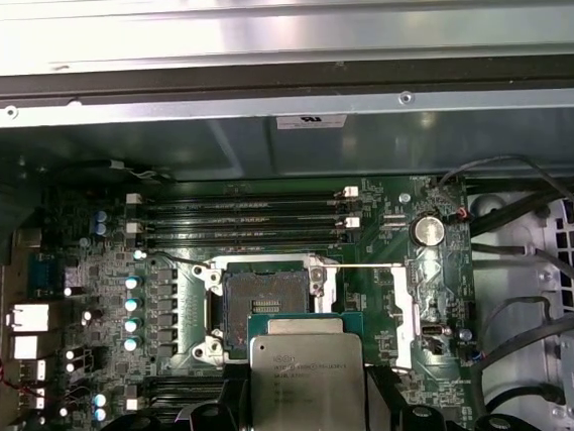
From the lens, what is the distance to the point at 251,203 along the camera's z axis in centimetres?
28.2

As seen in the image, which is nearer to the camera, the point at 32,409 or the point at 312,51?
the point at 32,409

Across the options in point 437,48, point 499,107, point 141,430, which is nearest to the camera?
point 141,430

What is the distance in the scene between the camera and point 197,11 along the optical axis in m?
0.320

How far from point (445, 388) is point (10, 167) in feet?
0.980

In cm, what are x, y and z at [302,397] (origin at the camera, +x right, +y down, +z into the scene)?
(0.5, 6.5, 14.3)

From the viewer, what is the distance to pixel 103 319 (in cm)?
27.6

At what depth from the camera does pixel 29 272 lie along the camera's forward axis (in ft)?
0.871

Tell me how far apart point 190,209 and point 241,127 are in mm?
128

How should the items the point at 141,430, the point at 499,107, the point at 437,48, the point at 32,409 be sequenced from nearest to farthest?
the point at 141,430 → the point at 499,107 → the point at 32,409 → the point at 437,48

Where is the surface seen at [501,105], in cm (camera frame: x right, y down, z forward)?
(7.3, -3.7, 13.5)

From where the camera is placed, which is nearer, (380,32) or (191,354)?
(191,354)

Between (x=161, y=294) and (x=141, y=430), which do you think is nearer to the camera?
(x=141, y=430)

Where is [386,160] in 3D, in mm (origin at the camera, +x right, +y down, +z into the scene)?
(60, -33, 242)

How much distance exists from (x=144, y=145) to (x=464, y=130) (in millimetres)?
154

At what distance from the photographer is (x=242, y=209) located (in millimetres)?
282

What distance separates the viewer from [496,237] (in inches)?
11.58

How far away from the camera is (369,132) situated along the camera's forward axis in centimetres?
18.2

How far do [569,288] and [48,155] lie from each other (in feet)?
1.108

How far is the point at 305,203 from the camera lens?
0.922ft

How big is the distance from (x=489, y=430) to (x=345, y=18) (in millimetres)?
303

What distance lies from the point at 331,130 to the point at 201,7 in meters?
0.214

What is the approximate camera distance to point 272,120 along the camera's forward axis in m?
0.160
